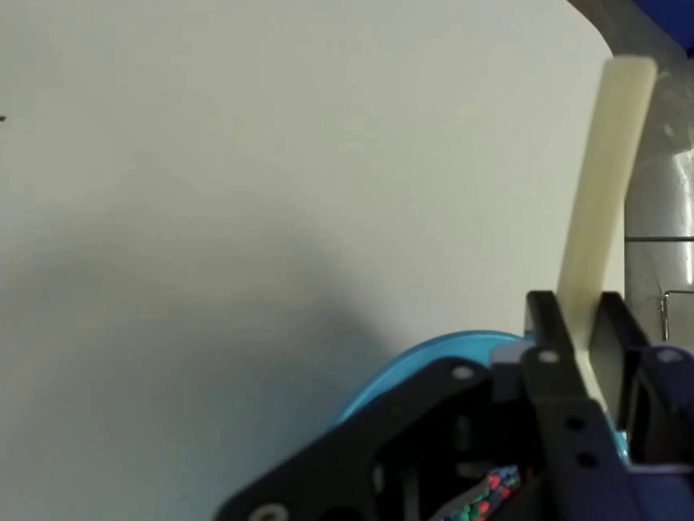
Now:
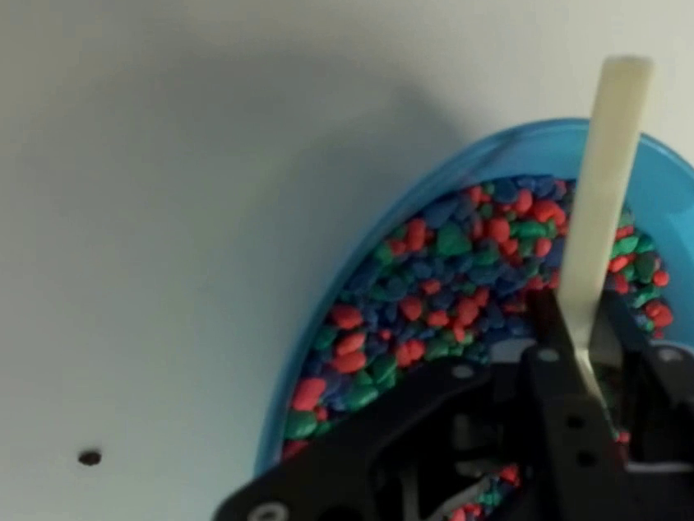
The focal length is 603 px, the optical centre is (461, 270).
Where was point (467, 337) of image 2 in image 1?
hidden
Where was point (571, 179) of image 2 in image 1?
hidden
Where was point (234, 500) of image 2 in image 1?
on the gripper
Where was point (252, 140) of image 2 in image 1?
[225, 368]
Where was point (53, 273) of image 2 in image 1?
[63, 494]
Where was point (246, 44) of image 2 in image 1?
[221, 298]
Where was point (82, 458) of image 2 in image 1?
out of view
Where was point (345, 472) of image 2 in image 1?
on the gripper
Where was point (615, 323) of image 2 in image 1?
on the gripper
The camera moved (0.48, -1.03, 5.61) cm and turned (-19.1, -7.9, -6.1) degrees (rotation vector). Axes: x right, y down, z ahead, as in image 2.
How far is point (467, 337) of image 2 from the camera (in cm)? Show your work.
In image 1: hidden, so can't triangulate
Estimated depth ≈ 16.8 cm
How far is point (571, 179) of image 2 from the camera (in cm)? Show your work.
In image 1: hidden, so can't triangulate
Estimated depth ≈ 18.0 cm
